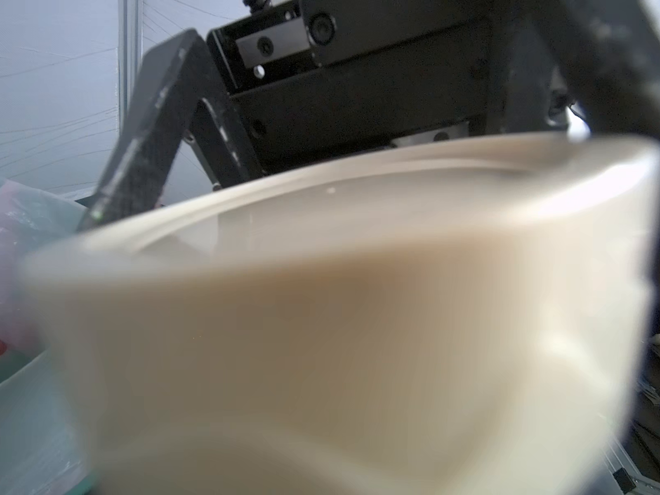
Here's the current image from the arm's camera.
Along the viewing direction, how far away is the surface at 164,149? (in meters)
0.071 m
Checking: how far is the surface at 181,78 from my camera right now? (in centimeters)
7.6 cm
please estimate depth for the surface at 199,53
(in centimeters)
8.2 cm
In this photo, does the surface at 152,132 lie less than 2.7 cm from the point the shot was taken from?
No
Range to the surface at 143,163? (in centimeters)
6.5 cm
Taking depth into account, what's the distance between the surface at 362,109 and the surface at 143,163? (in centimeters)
7.0 cm
